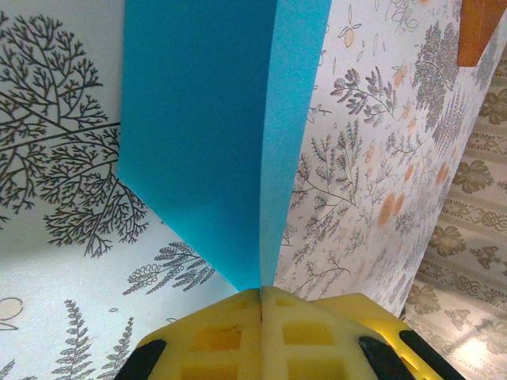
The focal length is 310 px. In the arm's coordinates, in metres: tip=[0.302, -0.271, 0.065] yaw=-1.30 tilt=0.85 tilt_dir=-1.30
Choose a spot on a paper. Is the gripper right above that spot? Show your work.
Paper: at (198, 118)
Spot straight below the gripper: (170, 243)
Offset right in the image ~ -0.003 m
Offset up in the image ~ 0.055 m
Image right, in the arm's axes = (cos(yaw), sin(yaw)) = (cos(-1.30), sin(-1.30)) = (0.267, -0.964)
Image up, in the arm's axes = (-sin(yaw), cos(yaw)) = (0.964, 0.267)
Move = offset right * image right + offset up * image up = -0.003 * (0.267, -0.964) + 0.055 * (0.964, 0.267) = (0.052, 0.018) m
Target = tip + move = (0.302, -0.271) + (0.052, 0.018) = (0.354, -0.253) m
Length of the move = sqrt(0.052**2 + 0.018**2) = 0.055 m
Lined up (within 0.02 m)? 0.055 >= 0.02, so no
